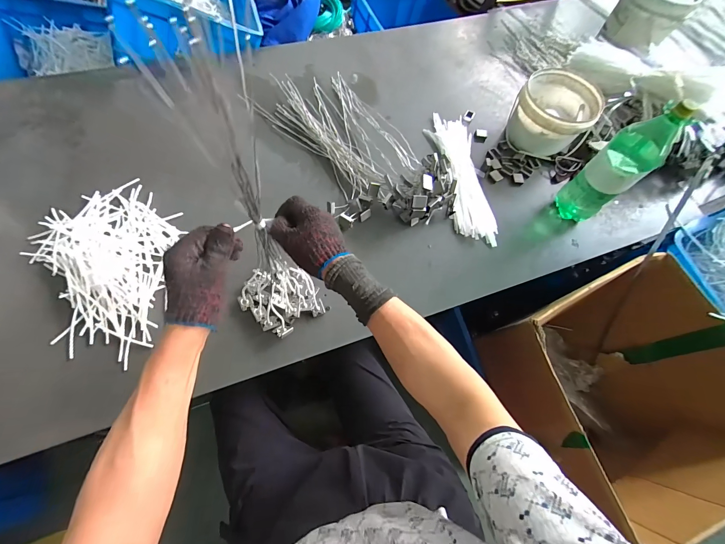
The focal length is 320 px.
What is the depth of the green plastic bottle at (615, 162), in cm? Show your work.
Edges: (556, 210), (695, 107)
Real size ≈ 40.4 cm
Apparent size = √((695 - 556)² + (210 - 107)²) = 173 px
Distance = focal length × real size / apparent size = 320 × 40.4 / 173 = 74.7 cm
